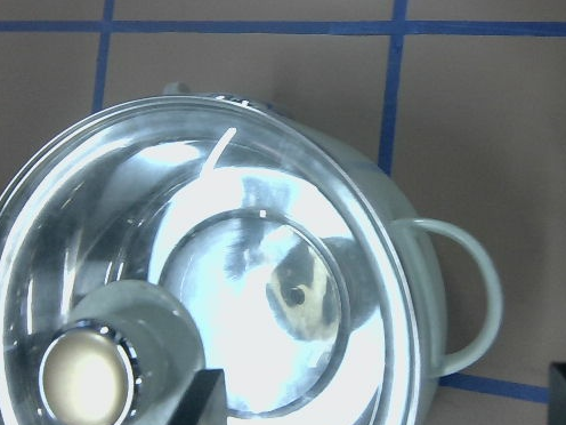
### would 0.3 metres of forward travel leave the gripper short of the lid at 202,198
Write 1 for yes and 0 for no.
0

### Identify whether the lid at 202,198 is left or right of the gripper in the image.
Left

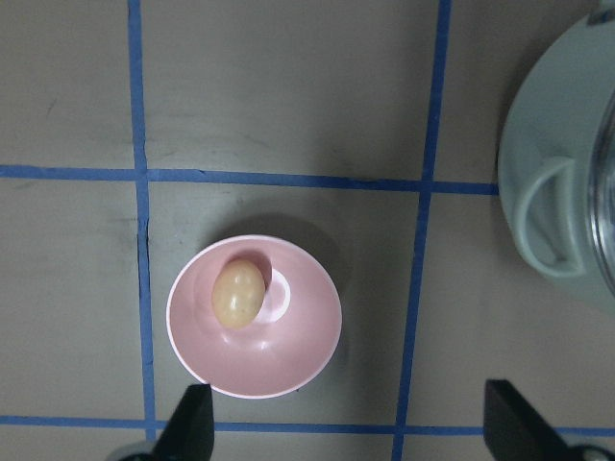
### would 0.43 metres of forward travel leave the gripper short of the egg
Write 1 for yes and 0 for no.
0

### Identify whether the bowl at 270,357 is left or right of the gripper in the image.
Left

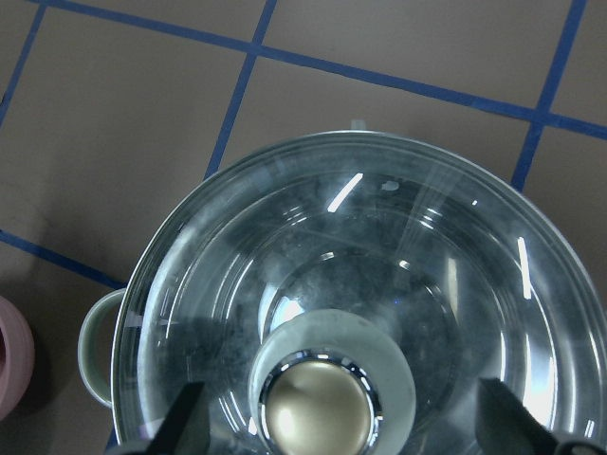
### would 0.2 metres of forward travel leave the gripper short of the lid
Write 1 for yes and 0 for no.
0

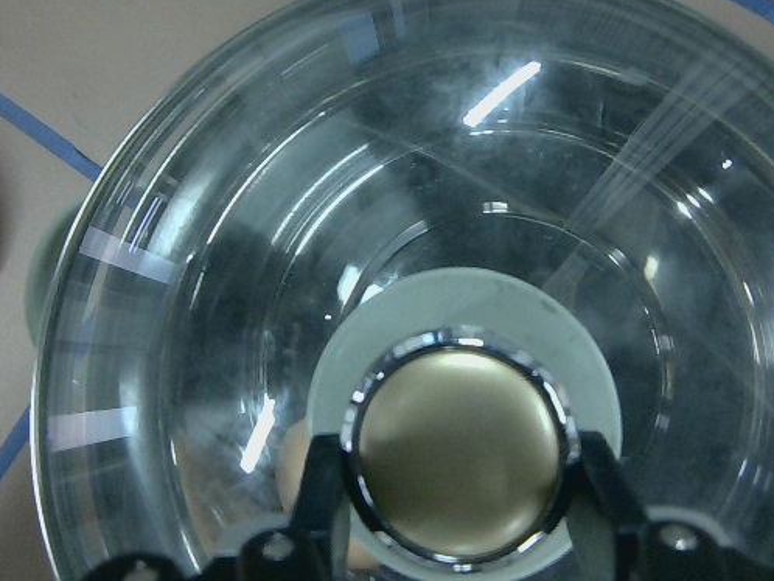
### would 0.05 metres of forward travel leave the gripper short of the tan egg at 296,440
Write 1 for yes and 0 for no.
1

